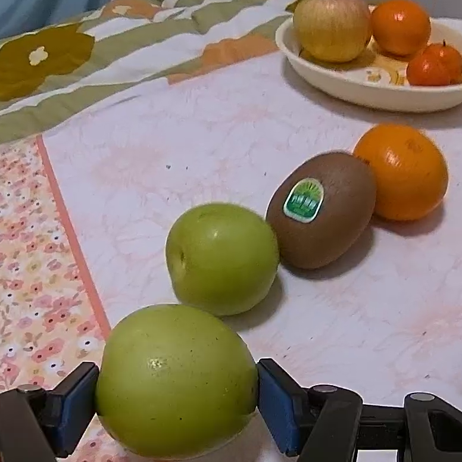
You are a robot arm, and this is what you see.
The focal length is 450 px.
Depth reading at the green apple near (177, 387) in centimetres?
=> 12.3 centimeters
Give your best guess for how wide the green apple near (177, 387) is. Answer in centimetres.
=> 4.9 centimeters
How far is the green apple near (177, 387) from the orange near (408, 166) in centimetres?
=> 17.2 centimeters
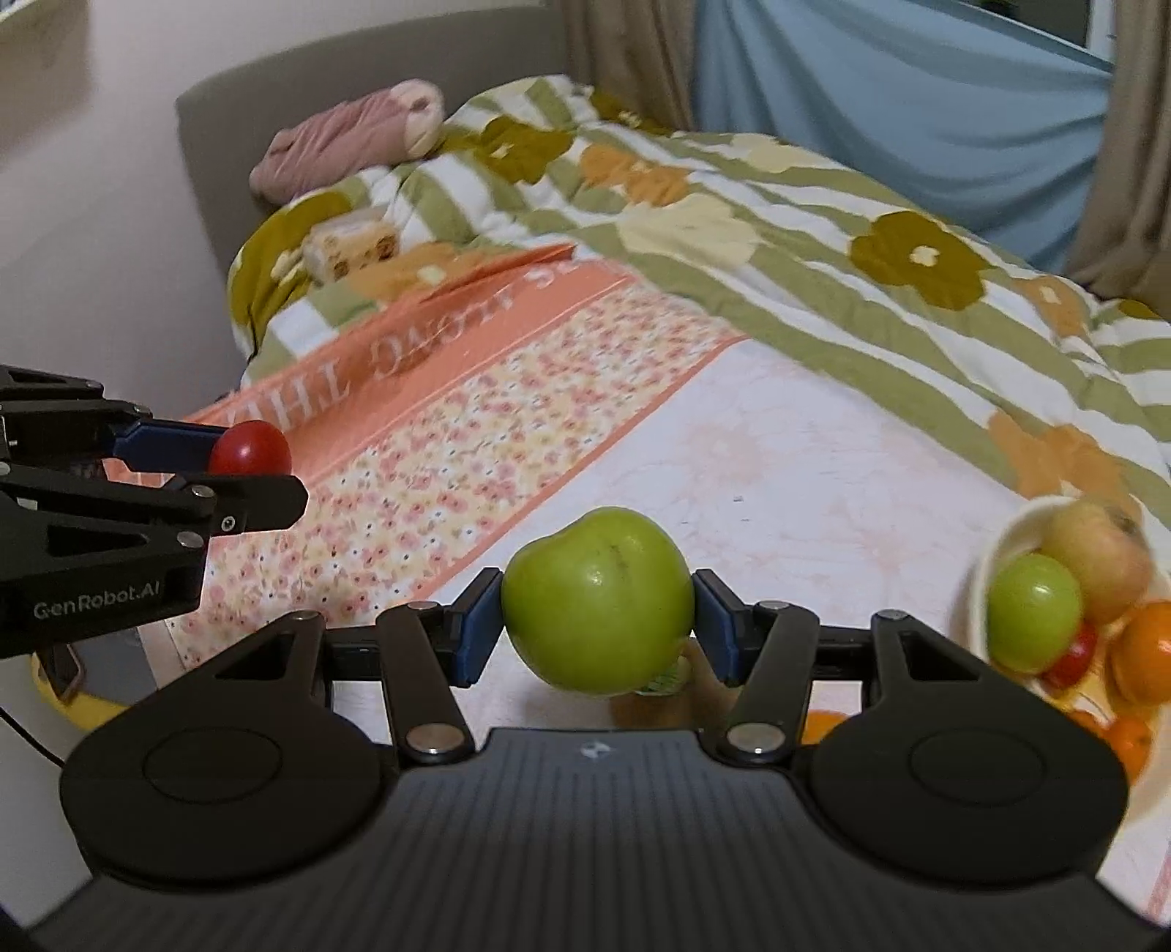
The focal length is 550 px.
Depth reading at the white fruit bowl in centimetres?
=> 22.5 centimeters
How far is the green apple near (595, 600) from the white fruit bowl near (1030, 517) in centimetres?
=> 26.2 centimeters
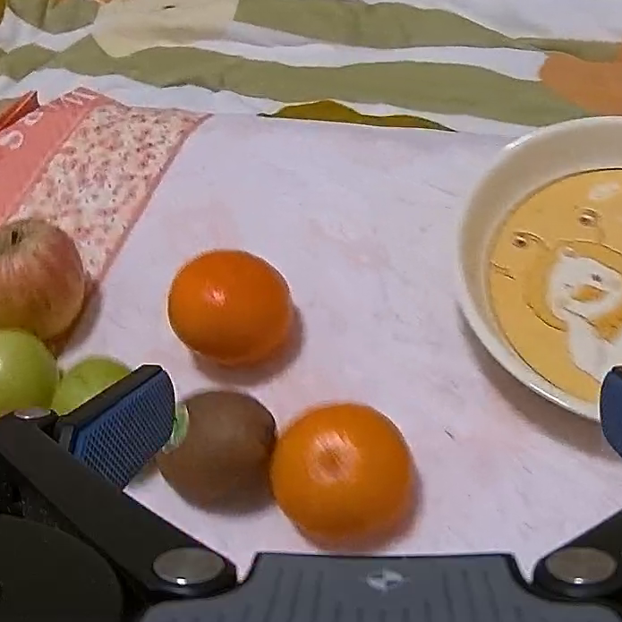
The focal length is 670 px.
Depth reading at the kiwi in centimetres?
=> 25.6 centimeters
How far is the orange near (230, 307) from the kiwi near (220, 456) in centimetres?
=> 7.6 centimeters
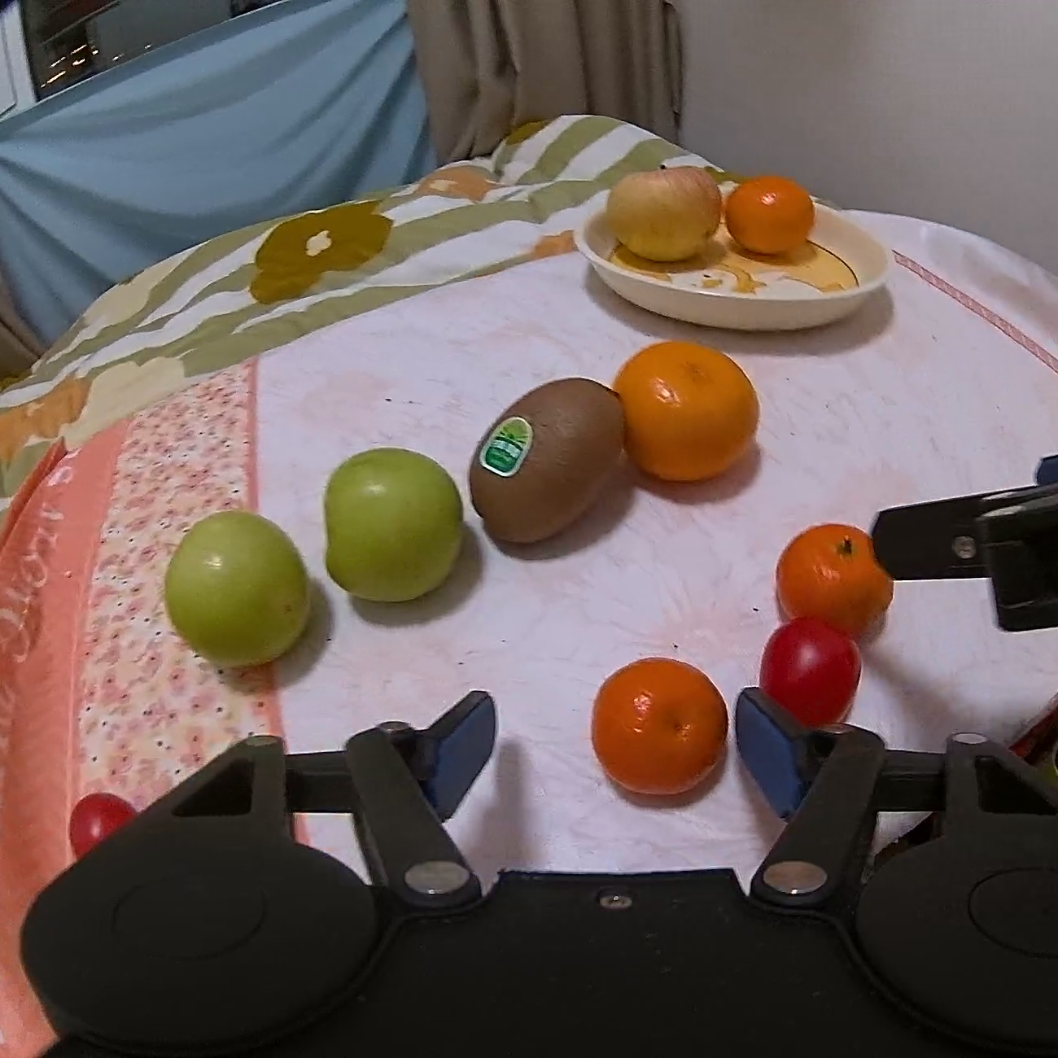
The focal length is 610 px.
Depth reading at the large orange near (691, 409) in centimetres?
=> 21.2 centimeters
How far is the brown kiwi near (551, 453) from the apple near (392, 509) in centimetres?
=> 5.5 centimeters
